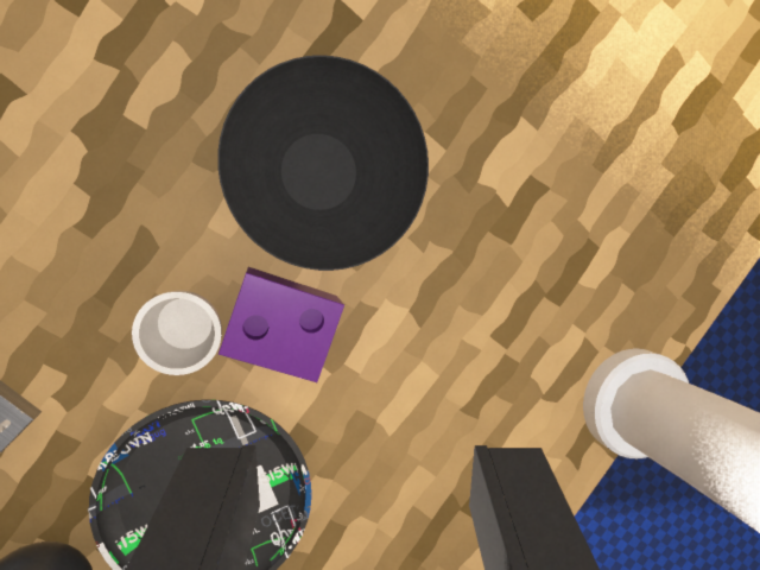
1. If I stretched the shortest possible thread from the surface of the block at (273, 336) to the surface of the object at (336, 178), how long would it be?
~1.7 centimetres
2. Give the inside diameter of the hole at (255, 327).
~1.6 centimetres
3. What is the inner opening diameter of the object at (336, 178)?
~12.8 centimetres
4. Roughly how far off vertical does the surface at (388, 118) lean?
~33°
